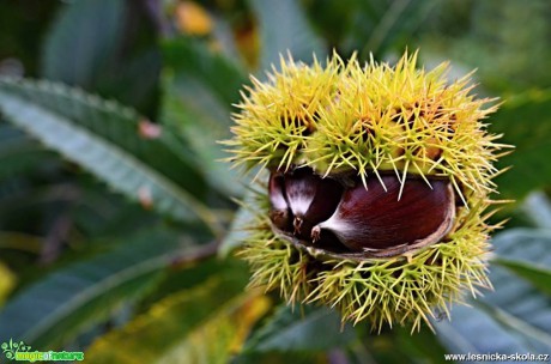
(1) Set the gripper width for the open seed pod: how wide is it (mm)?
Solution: 61
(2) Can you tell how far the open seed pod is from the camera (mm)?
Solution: 208
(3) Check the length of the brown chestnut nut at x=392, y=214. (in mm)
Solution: 30
